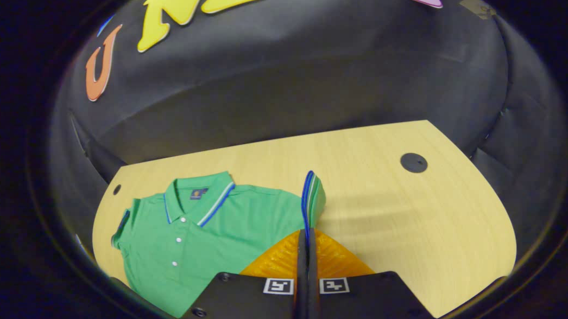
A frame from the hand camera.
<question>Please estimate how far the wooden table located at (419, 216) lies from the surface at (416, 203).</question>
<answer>The 3D distance between the wooden table located at (419, 216) and the surface at (416, 203) comes to 2.6 cm.</answer>
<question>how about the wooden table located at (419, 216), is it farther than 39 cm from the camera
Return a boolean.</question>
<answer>false</answer>
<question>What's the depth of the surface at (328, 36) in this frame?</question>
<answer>Seen from the camera, the surface at (328, 36) lies at a depth of 22.2 cm.</answer>
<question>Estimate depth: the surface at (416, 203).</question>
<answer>From the lens, the surface at (416, 203) is about 19.3 cm away.</answer>
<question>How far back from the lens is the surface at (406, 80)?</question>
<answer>The range from the camera to the surface at (406, 80) is 26.8 cm.</answer>
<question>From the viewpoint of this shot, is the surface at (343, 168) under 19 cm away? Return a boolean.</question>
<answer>false</answer>
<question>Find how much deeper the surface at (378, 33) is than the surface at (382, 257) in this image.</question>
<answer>From the camera, the surface at (378, 33) is more distant than the surface at (382, 257) by 5.0 cm.</answer>
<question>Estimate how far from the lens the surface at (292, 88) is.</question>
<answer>Relative to the camera, the surface at (292, 88) sits at a depth of 30.8 cm.</answer>
